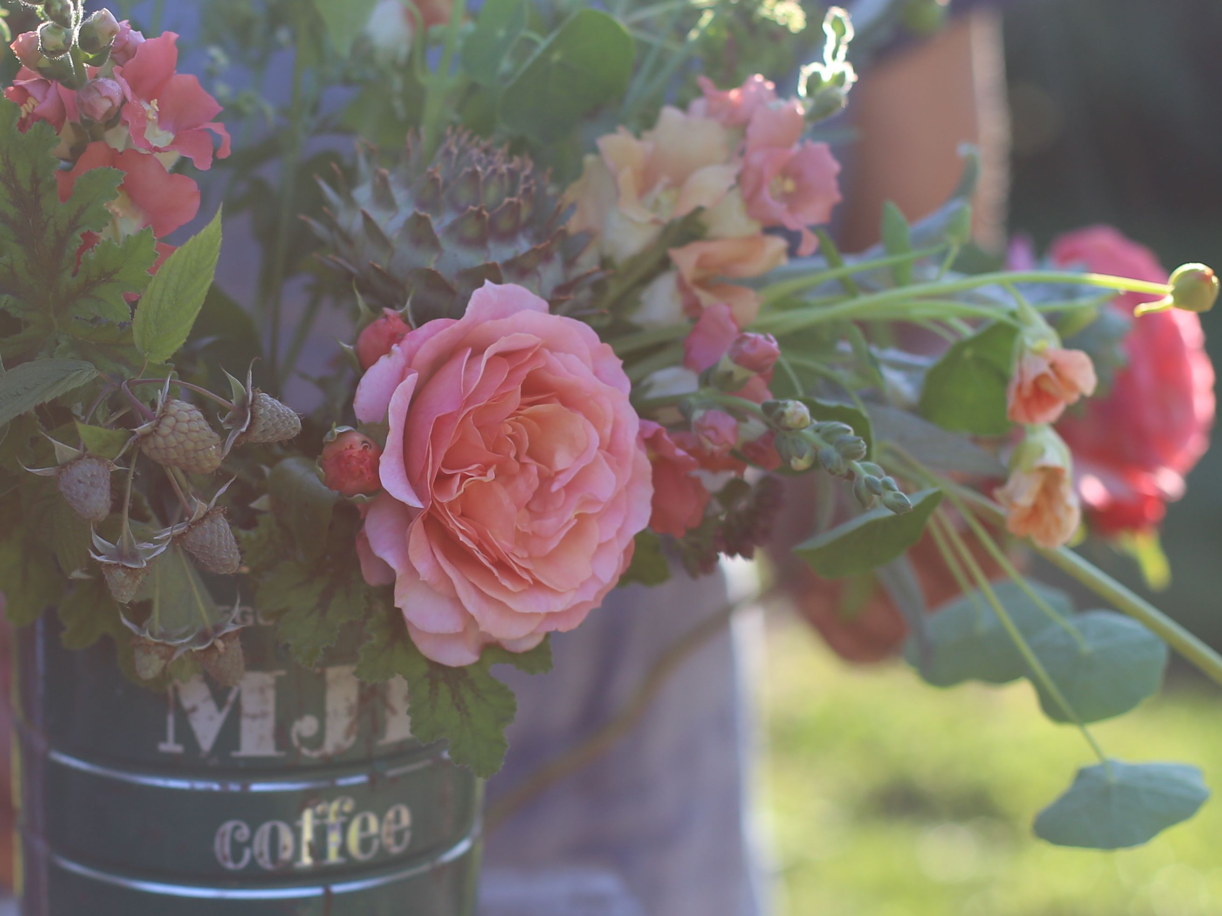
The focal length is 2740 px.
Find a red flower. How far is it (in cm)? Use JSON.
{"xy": [1140, 397], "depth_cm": 87.3}
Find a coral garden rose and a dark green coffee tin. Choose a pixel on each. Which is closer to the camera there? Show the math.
Coral garden rose: pixel (500, 476), depth: about 69.8 cm
Dark green coffee tin: pixel (240, 889), depth: about 79.7 cm
Depths: 69.8 < 79.7
Closer: coral garden rose
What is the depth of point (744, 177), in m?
0.74
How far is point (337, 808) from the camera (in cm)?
80.2
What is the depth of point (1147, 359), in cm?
87.2
